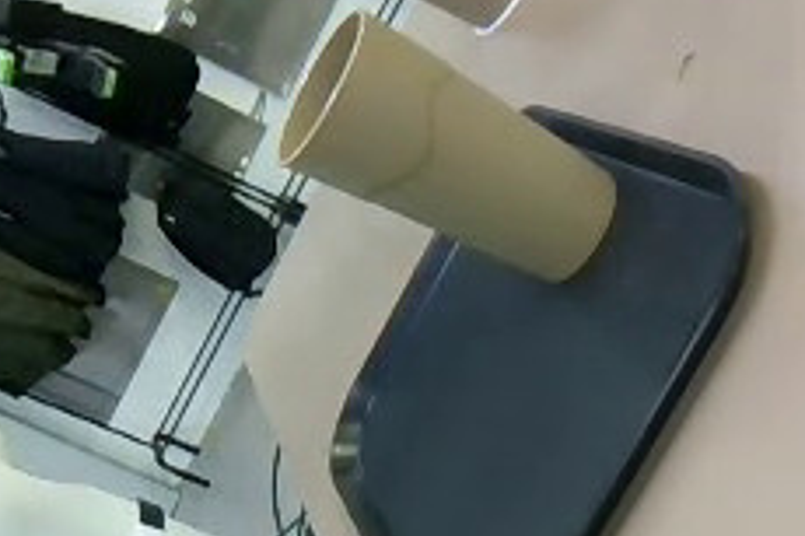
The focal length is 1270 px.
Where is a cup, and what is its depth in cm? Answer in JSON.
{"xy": [397, 131], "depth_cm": 57.1}
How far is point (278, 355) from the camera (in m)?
1.091
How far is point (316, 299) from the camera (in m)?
1.053
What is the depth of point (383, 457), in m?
0.770
